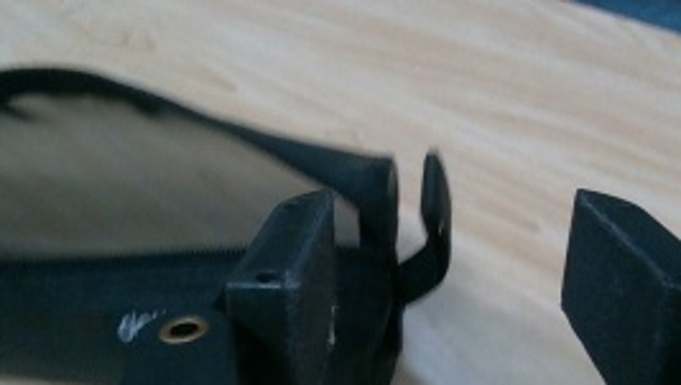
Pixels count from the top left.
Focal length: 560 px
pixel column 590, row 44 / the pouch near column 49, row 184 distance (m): 0.299
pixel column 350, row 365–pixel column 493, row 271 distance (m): 0.085
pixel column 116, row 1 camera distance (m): 0.397
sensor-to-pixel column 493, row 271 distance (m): 0.212
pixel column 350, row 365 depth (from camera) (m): 0.151
